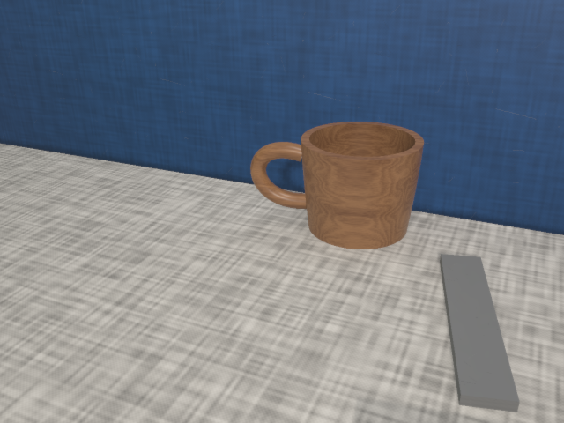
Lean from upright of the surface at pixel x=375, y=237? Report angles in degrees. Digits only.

6

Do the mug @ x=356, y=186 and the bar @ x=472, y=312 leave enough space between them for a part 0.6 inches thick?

Yes

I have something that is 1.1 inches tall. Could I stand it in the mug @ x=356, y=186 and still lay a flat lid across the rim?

Yes

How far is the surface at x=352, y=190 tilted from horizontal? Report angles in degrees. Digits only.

85

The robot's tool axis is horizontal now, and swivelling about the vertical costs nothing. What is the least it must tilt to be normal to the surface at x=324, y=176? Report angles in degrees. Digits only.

4

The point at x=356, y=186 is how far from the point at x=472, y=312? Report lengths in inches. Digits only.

3.5

